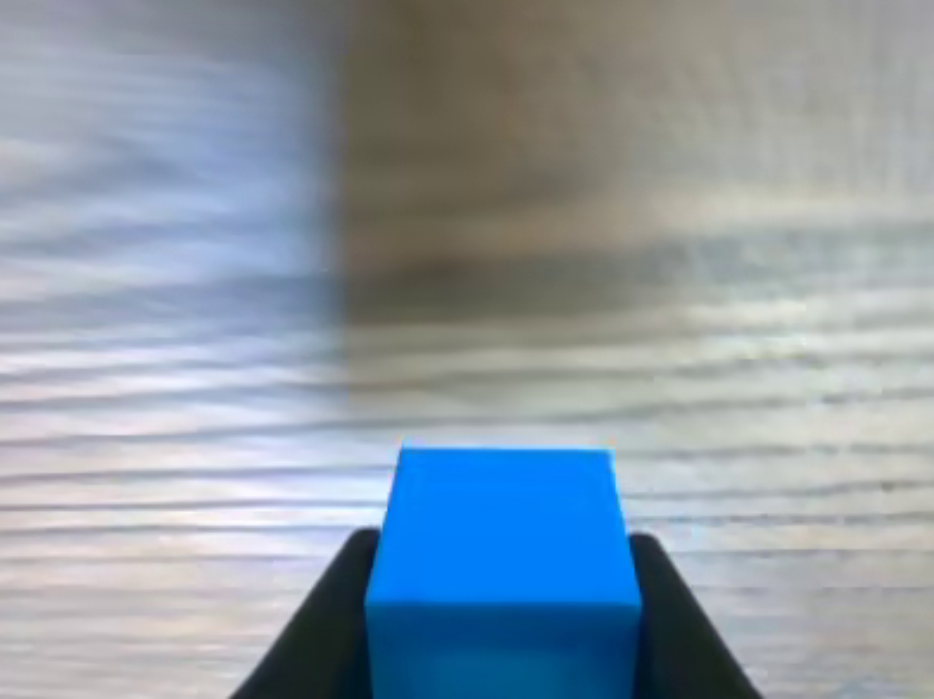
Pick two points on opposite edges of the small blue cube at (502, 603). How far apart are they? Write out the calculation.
Physical size ~ 2.6 cm
Edge pixels: (367, 603), (640, 603)
Size in the image = 640 - 367 = 273 px
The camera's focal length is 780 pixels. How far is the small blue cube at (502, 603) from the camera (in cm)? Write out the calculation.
Depth = focal length * physical size / size in the image = 780 * 2.6 / 273 = 7.4 cm
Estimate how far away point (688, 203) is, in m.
0.125
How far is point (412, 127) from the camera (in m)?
0.121
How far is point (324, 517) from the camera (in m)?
0.150
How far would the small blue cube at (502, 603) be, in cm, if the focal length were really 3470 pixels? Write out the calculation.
Depth = focal length * physical size / size in the image = 3470 * 2.6 / 273 = 33.0 cm
